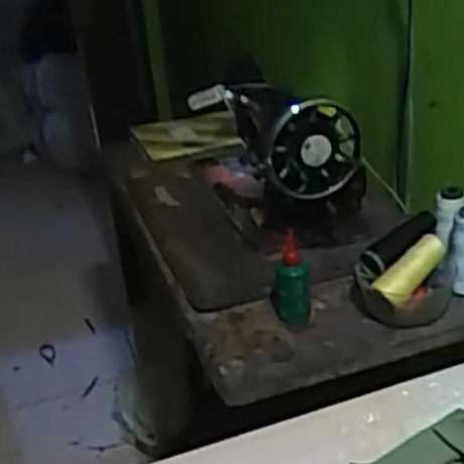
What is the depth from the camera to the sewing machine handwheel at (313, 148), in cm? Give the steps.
Edge pixels: (313, 98), (313, 200)
True span across the view ~ 13.7 cm
Span in the image = 200 - 98 = 102 px
Focal length ~ 800 px
Distance = focal length * true span / span in the image = 800 * 13.7 / 102 = 107.5 cm
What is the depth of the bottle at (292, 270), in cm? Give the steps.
Edge pixels: (289, 227), (295, 325)
True span across the view ~ 12.2 cm
Span in the image = sqrt((295 - 289)**2 + (325 - 227)**2) = 98 px
Distance = focal length * true span / span in the image = 800 * 12.2 / 98 = 99.6 cm
